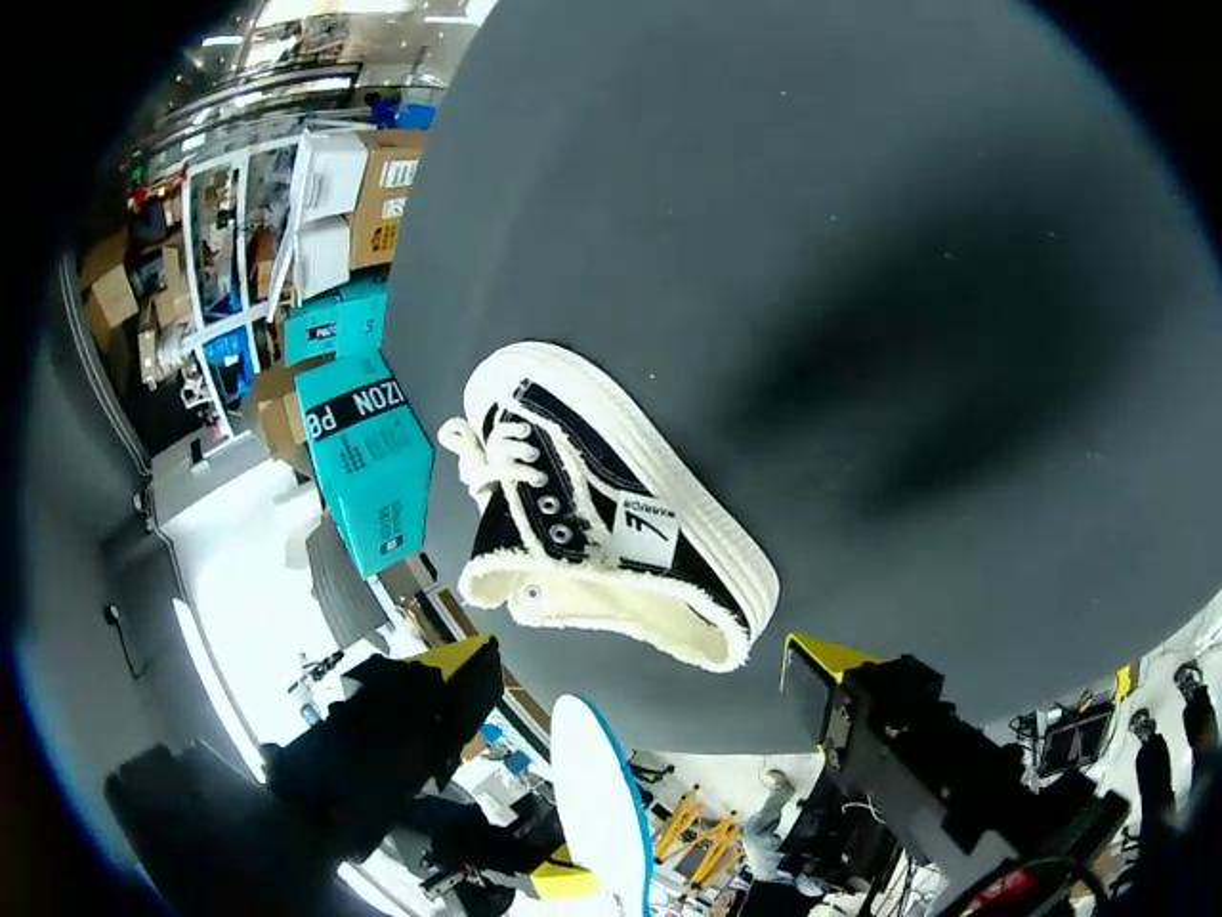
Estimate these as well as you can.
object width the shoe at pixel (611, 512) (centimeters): 13.9
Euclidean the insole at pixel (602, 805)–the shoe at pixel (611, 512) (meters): 0.163
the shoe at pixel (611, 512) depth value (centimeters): 21.0
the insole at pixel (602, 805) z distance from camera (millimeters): 165
